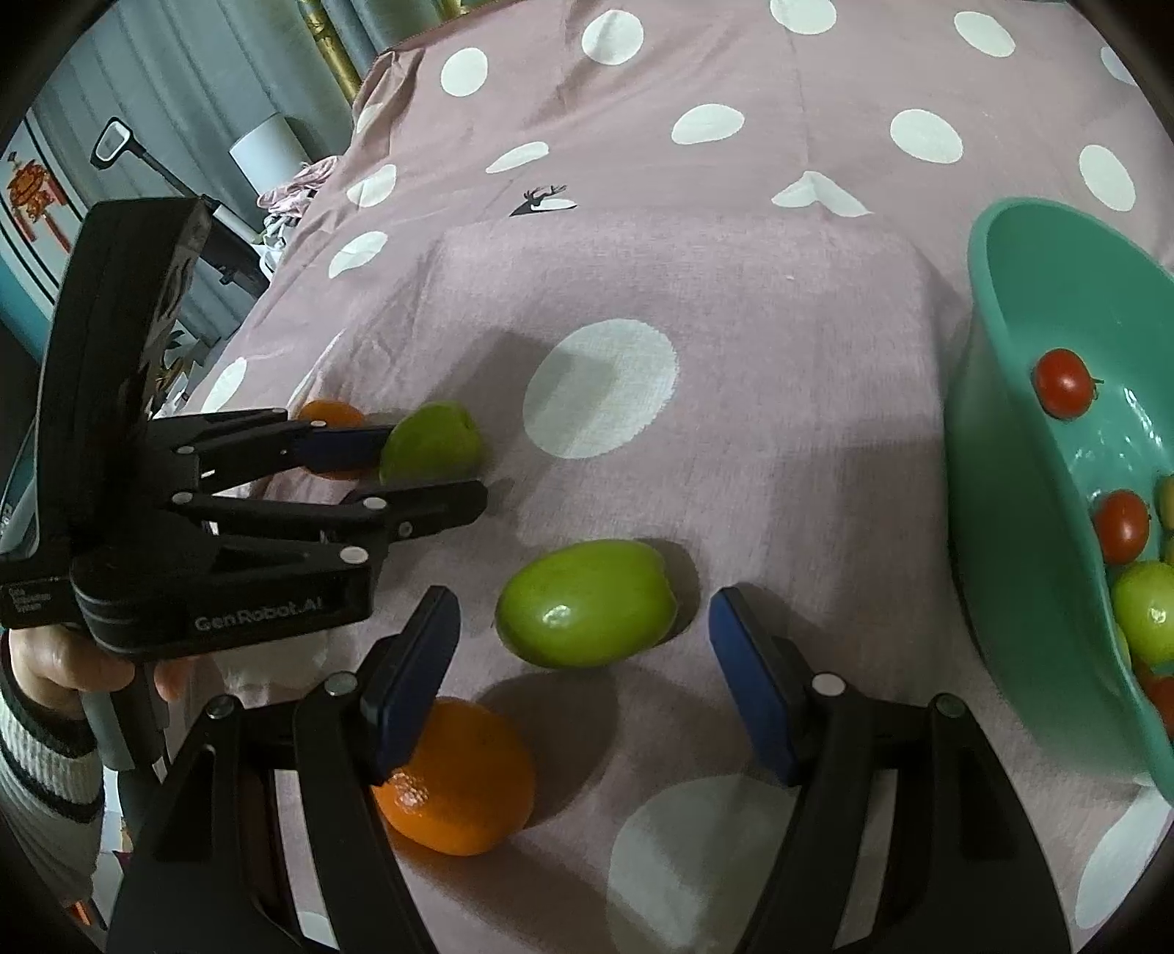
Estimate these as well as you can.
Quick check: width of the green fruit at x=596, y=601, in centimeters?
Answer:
Around 3.3 cm across.
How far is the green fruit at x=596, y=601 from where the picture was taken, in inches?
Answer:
4.3 in.
